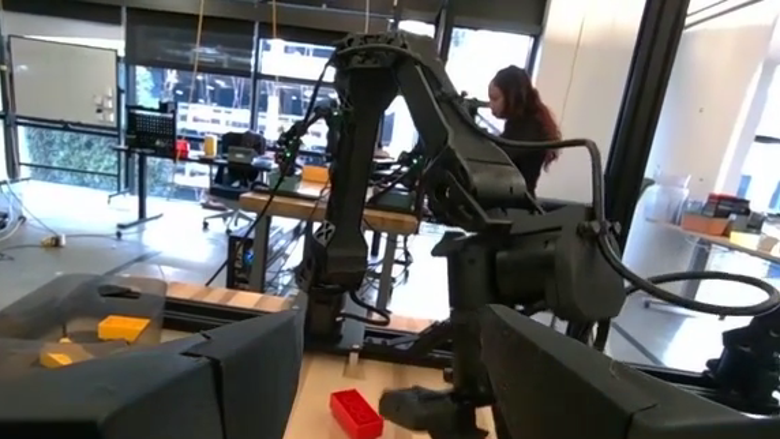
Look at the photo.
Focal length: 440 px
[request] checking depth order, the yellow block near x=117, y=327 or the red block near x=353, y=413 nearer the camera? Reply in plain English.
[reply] Comparing the yellow block near x=117, y=327 and the red block near x=353, y=413, the smaller distance from the camera belongs to the red block.
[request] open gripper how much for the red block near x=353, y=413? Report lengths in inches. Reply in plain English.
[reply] From the image, the width of the red block near x=353, y=413 is estimated at 1.5 inches.
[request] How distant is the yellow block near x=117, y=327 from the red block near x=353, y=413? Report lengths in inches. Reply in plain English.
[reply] The 3D distance between the red block near x=353, y=413 and the yellow block near x=117, y=327 comes to 12.7 inches.
